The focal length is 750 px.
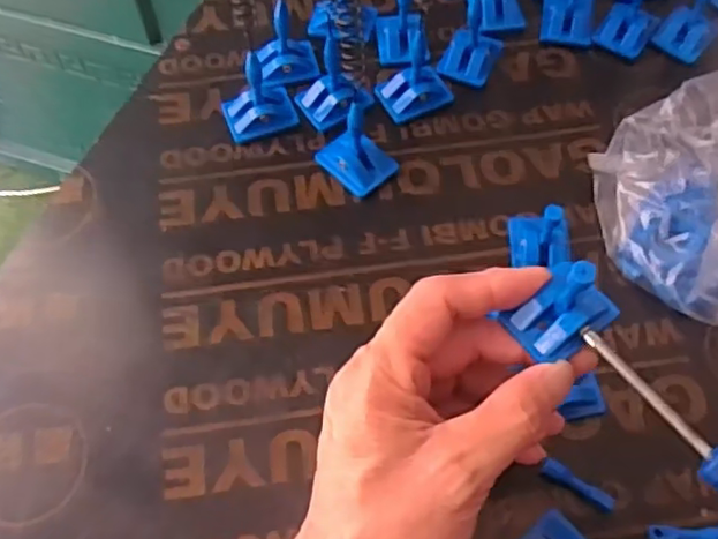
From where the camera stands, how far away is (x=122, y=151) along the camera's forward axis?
485 mm

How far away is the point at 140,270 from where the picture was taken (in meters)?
0.440

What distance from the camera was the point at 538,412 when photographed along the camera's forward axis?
29.8cm

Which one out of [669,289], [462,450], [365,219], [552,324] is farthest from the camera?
[365,219]

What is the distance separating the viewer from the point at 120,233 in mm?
454

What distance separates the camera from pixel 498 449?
0.951 feet

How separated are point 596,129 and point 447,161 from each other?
0.102 metres

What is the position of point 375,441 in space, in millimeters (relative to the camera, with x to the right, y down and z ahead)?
(6, 65, 285)

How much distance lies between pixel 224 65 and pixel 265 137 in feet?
0.255

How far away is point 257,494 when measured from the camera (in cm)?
37.7

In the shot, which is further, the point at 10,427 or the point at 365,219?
the point at 365,219

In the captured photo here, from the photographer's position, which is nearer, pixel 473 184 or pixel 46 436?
pixel 46 436

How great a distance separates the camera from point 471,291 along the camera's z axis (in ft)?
1.029

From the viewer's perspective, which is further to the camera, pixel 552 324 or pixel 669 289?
pixel 669 289

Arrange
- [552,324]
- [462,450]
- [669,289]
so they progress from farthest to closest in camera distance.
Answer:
[669,289]
[552,324]
[462,450]

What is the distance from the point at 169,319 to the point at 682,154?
1.000 feet

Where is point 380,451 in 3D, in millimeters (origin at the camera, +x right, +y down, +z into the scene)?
(8, 69, 284)

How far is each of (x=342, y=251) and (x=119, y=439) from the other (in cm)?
16.4

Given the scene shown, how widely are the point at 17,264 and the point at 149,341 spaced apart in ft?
0.316

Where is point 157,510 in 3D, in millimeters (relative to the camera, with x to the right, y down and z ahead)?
(-102, 121, 376)

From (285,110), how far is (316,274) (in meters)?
0.123

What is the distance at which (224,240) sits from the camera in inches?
17.85

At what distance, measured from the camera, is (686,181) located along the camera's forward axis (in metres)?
0.421
